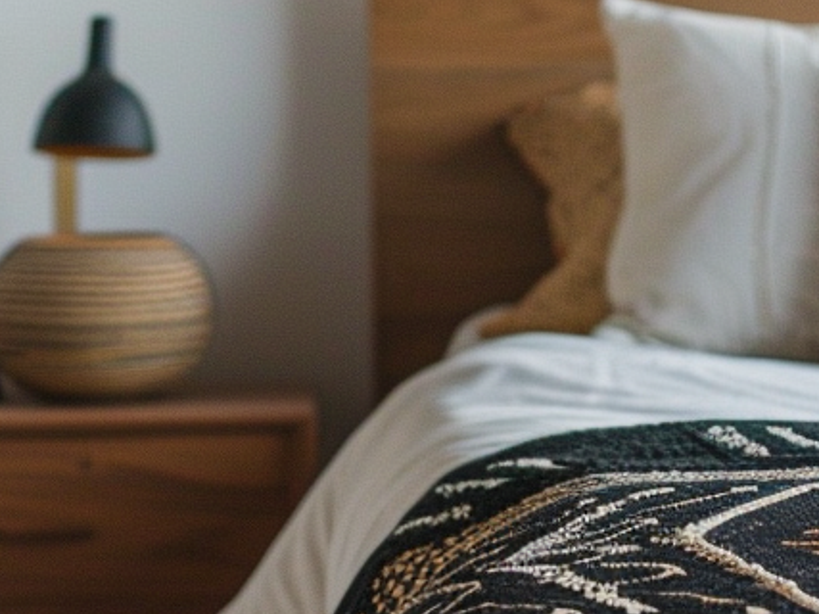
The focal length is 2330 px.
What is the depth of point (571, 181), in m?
2.80
